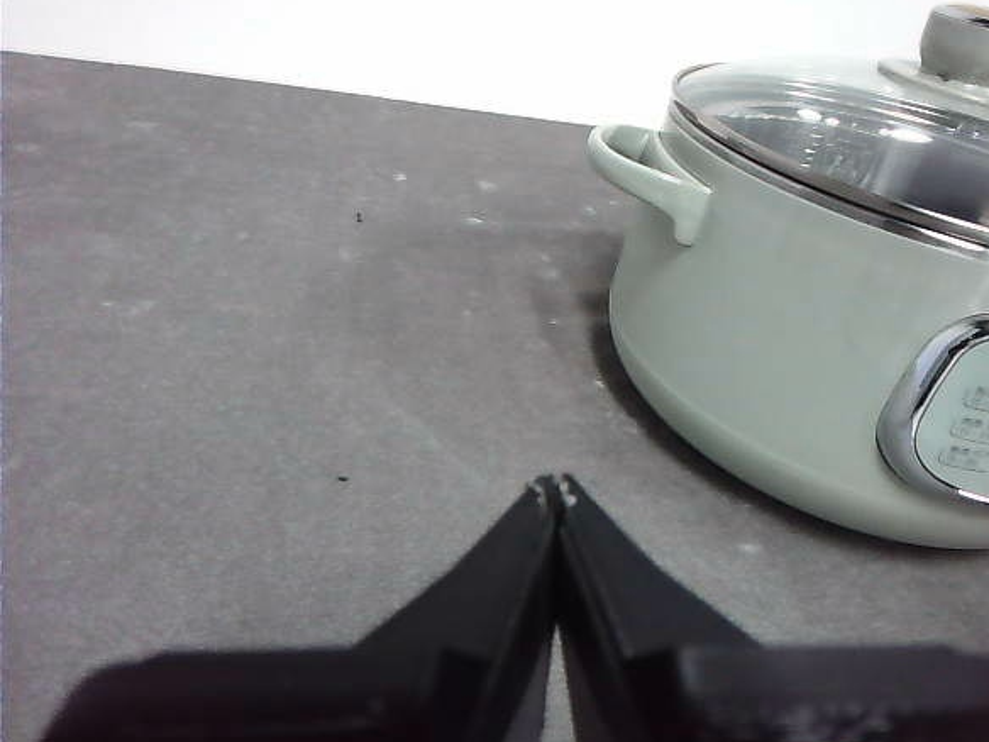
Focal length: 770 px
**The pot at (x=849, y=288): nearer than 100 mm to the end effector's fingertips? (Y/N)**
N.

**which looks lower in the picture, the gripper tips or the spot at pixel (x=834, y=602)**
The spot at pixel (x=834, y=602).

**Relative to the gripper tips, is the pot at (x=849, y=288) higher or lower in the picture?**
Higher.

